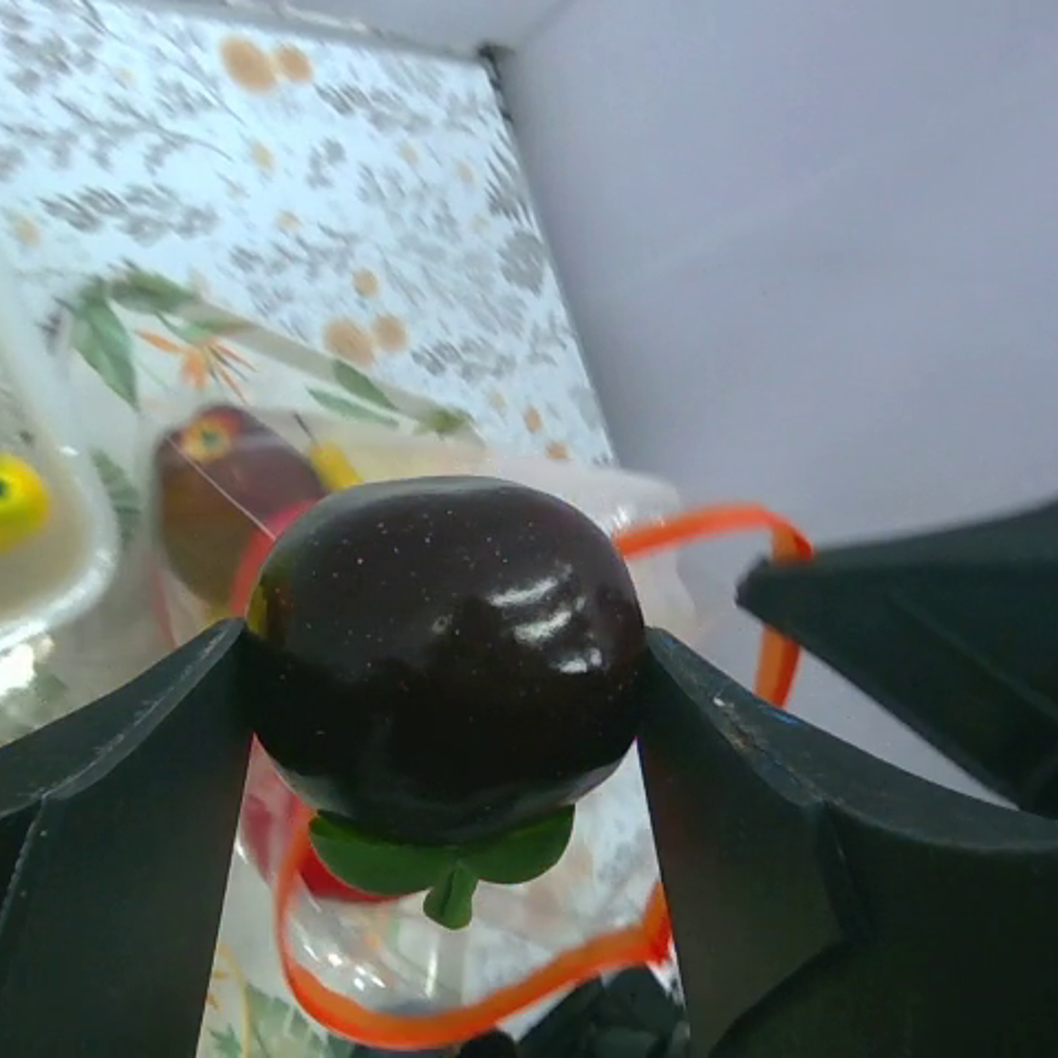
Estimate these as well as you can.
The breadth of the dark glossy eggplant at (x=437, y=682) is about 6 centimetres.
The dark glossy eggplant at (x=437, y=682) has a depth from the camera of 12 centimetres.
